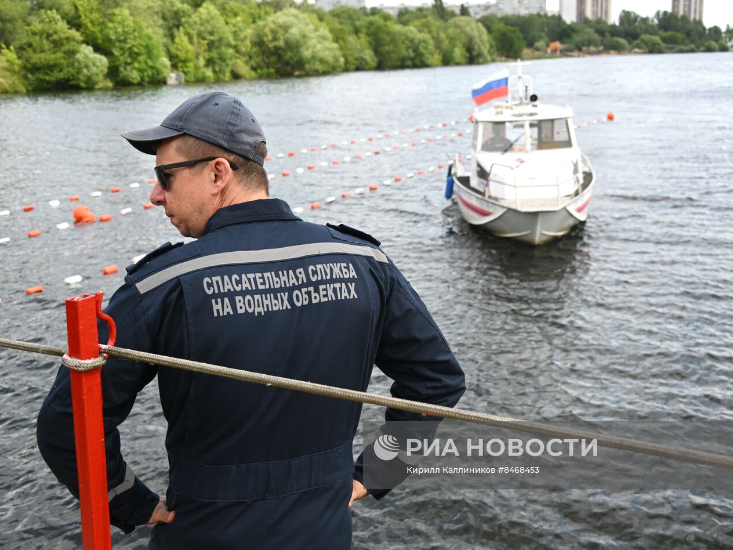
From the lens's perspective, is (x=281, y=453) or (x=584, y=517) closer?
(x=281, y=453)

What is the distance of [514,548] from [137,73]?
69.1 metres

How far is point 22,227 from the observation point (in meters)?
18.1

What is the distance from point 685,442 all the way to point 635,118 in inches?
1322

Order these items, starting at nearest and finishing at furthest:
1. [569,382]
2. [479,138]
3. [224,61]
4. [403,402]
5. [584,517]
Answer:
[403,402] → [584,517] → [569,382] → [479,138] → [224,61]

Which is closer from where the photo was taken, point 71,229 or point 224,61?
point 71,229

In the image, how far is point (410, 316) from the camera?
8.79 feet

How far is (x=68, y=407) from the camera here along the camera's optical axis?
93.9 inches

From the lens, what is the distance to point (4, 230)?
1784cm

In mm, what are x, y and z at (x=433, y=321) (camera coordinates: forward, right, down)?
(2704, 241, 168)

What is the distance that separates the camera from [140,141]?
250 cm

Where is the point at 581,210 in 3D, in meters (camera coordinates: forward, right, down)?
(16.80, 4.81, -1.44)

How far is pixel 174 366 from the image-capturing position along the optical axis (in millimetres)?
2249

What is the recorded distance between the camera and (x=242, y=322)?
232cm

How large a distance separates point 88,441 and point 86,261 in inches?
550

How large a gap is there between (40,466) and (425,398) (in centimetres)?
664

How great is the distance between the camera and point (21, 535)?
7024 mm

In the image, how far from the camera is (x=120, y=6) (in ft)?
246

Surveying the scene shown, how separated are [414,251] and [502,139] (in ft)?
12.1

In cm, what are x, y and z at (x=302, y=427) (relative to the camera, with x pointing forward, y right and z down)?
(245, -21, 50)

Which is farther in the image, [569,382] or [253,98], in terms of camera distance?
[253,98]

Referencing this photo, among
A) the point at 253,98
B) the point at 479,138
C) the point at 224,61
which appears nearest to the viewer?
the point at 479,138

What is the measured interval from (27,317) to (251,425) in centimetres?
1115
